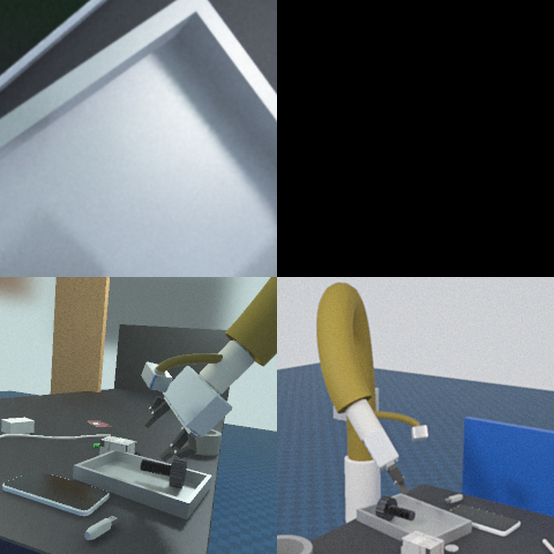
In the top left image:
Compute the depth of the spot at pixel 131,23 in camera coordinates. 7.4 in
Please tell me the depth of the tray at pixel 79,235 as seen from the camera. 6.2 in
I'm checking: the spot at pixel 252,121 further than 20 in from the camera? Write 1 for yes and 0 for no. 0
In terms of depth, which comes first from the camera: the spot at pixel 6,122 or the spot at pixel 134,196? the spot at pixel 6,122
